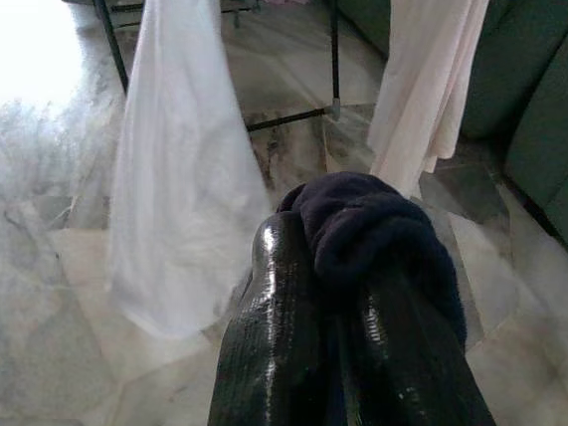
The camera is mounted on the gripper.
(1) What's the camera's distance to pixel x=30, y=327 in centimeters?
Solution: 75.0
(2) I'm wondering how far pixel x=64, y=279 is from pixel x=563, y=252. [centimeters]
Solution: 112.2
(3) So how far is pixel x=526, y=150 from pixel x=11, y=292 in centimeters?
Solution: 116.3
